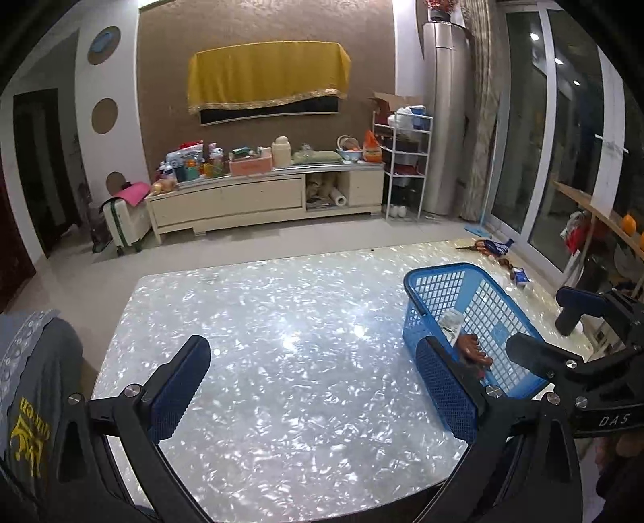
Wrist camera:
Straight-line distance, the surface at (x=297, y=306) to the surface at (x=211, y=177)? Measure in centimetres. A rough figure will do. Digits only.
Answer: 140
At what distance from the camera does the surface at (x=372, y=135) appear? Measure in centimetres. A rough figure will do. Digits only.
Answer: 166
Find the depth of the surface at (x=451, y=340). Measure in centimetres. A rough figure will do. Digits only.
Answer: 37
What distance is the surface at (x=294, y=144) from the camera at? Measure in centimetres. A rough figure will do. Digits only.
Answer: 182
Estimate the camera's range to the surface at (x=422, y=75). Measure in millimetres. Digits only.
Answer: 1507
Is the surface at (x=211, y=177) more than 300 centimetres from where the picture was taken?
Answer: No.
